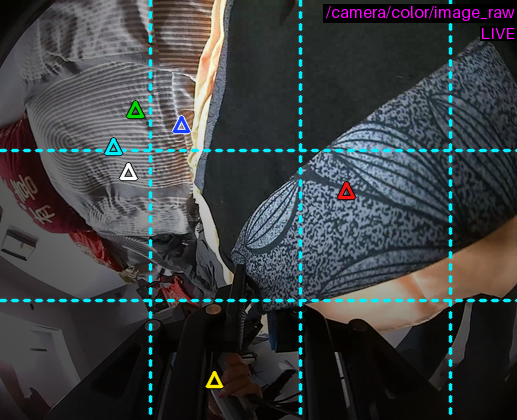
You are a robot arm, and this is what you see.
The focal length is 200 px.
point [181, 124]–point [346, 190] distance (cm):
41
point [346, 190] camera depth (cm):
6
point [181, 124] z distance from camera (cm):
38
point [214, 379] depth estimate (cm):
19
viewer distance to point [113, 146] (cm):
39
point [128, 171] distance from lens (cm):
47
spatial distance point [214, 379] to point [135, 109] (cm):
50
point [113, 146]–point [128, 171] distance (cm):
10
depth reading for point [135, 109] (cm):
32
